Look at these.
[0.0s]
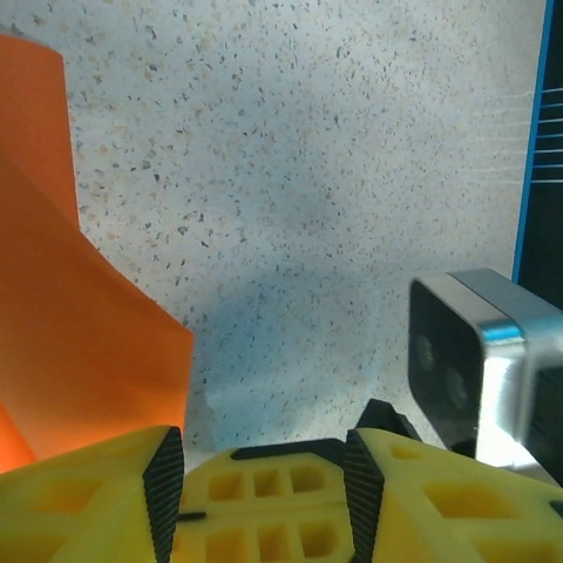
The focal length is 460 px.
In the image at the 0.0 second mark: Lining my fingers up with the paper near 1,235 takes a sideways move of seven centimetres to the left.
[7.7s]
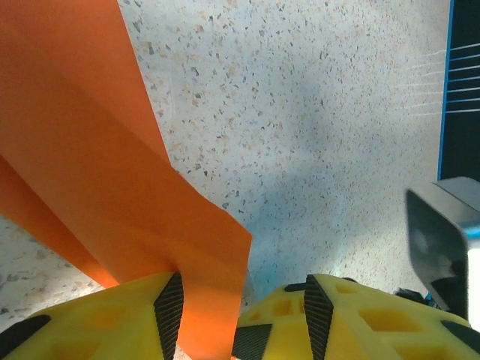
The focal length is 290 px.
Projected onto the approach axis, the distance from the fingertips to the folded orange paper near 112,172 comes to two centimetres.
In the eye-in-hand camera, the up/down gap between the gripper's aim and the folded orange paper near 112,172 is three centimetres up.
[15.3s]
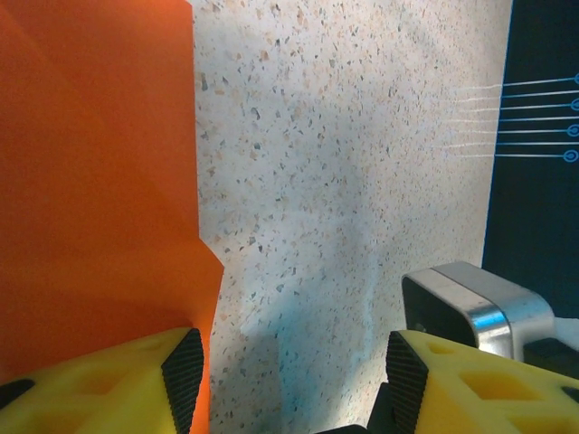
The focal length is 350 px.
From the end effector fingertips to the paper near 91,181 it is six centimetres.
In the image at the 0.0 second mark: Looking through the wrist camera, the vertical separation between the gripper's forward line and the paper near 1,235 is three centimetres up.
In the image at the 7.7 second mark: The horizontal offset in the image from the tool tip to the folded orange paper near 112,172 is four centimetres to the left.
